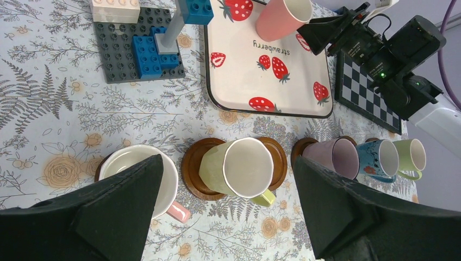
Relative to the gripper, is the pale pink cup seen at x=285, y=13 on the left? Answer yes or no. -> no
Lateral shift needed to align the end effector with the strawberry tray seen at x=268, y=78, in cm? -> right: 8.4
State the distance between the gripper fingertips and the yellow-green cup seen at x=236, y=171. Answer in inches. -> 9.7
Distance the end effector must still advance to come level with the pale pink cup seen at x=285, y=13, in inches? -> 15.1
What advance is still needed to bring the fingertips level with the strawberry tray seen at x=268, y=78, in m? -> 0.348
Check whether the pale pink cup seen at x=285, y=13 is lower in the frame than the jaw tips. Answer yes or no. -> no
